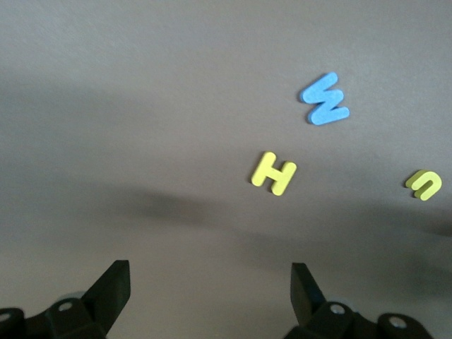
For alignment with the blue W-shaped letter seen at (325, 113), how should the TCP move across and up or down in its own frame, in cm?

Move the gripper 9.0 cm to the right and 10.5 cm up.

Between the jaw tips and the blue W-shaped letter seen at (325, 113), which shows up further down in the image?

In the image, the jaw tips appear further down.

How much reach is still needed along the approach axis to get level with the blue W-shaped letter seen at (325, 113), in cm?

6.9 cm in the pointing direction.

